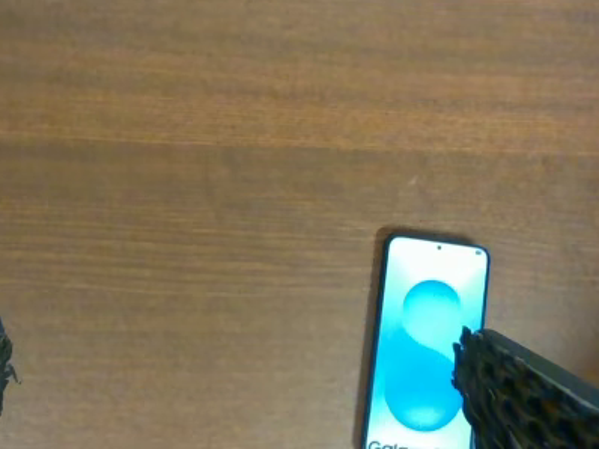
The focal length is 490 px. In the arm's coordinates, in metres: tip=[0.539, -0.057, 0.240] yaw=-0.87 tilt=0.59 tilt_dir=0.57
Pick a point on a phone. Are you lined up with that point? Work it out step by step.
Phone: pixel (432, 291)
Where the gripper would land: (208, 273)
Offset right in the image: about 0.158 m
Offset up in the image: about -0.011 m
Image right, in the arm's axes = (cos(yaw), sin(yaw)) = (cos(-0.87), sin(-0.87)) = (0.645, -0.764)
Image up, in the arm's axes = (-sin(yaw), cos(yaw)) = (0.764, 0.645)
Move = offset right * image right + offset up * image up = 0.158 * (0.645, -0.764) + (-0.011) * (0.764, 0.645) = (0.094, -0.128) m
New position = tip + move = (0.539, -0.057) + (0.094, -0.128) = (0.633, -0.185) m
Length of the move = sqrt(0.094^2 + (-0.128)^2) = 0.159 m
Lined up (within 0.02 m)? 0.159 >= 0.02, so no
